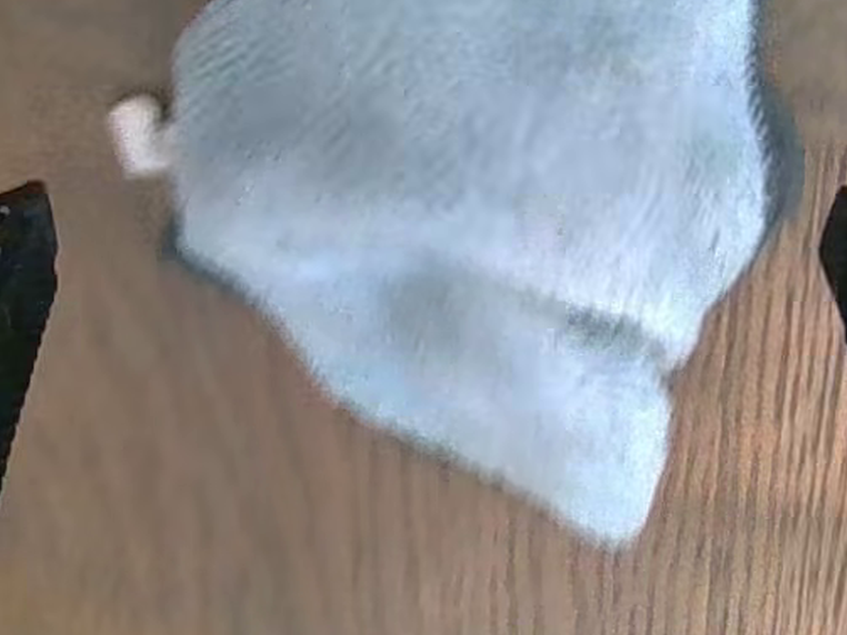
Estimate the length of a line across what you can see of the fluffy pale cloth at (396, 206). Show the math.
True size ≈ 11.5 cm
Endpoints: (175, 199), (771, 220)
Apparent size = sqrt((771 - 175)^2 + (220 - 199)^2) = 596 px
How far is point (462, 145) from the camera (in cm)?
17.7
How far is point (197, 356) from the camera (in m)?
0.291
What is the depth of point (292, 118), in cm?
18.0
